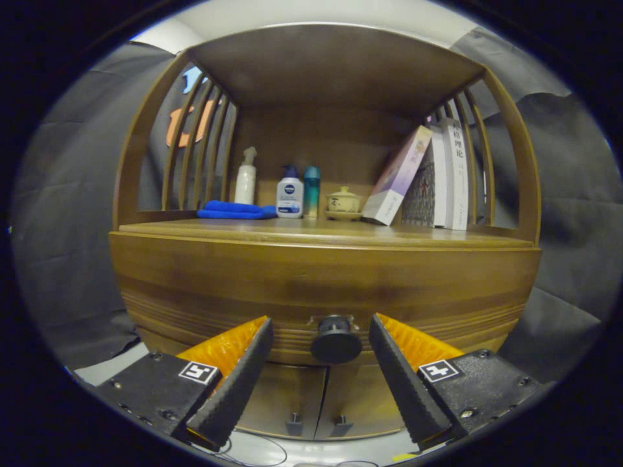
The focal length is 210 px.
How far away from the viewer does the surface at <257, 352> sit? ~10.3 cm
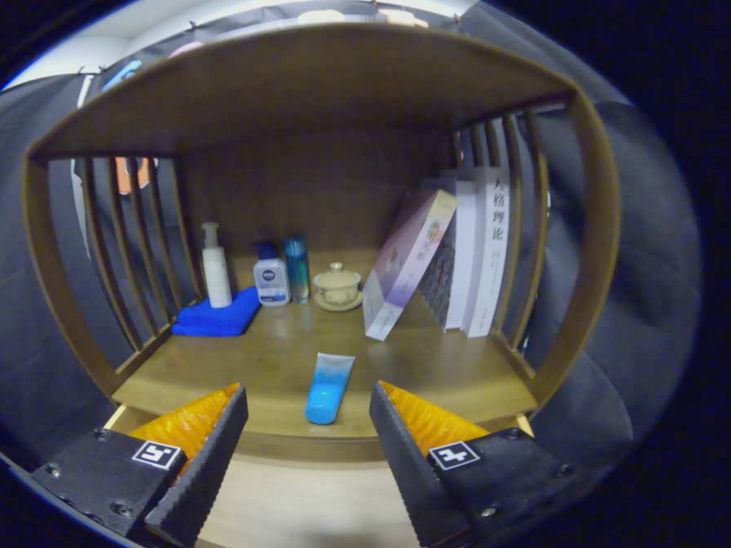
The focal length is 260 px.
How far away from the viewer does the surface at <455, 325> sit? ~37.0 cm
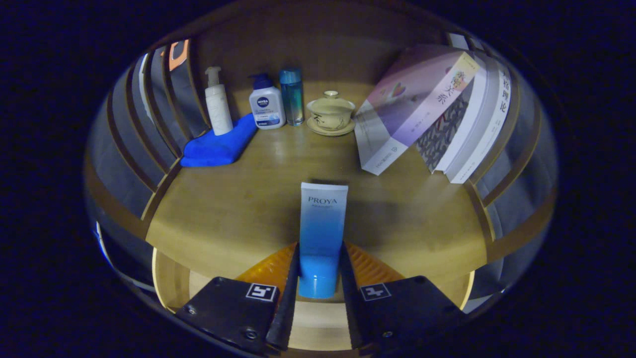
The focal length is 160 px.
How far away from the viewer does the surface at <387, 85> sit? ~18.4 cm
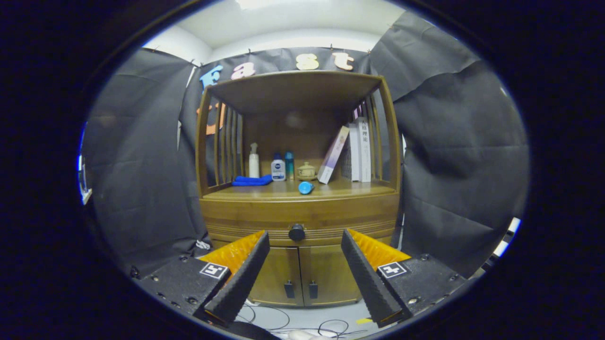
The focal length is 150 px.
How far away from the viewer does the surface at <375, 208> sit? ~33.8 cm
